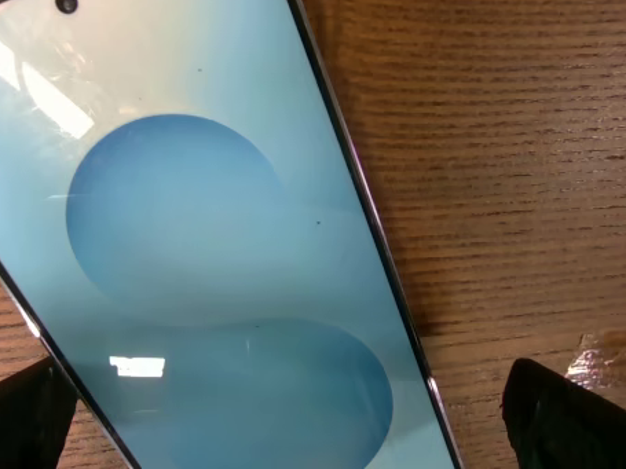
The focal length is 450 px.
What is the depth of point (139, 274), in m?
0.093
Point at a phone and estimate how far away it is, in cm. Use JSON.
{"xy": [108, 102], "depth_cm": 8.3}
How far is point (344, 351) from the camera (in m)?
0.104
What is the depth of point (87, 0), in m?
0.077
